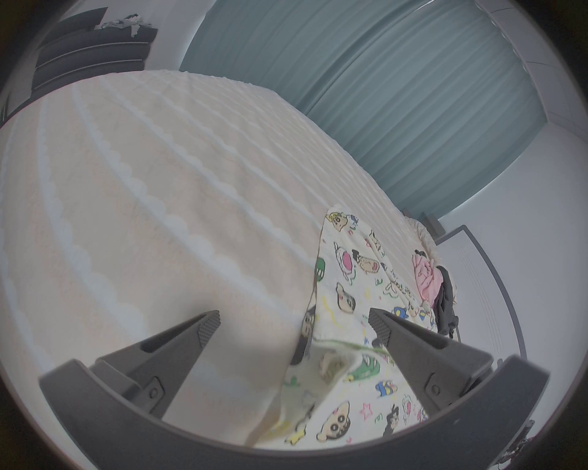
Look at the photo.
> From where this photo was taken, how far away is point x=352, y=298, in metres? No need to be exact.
0.20 metres
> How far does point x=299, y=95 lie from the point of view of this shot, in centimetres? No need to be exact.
106 centimetres
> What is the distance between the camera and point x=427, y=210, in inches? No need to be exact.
55 inches
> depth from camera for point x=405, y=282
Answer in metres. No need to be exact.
0.39 metres
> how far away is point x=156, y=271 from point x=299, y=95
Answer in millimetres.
1542 millimetres
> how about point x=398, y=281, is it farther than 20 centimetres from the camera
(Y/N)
Y
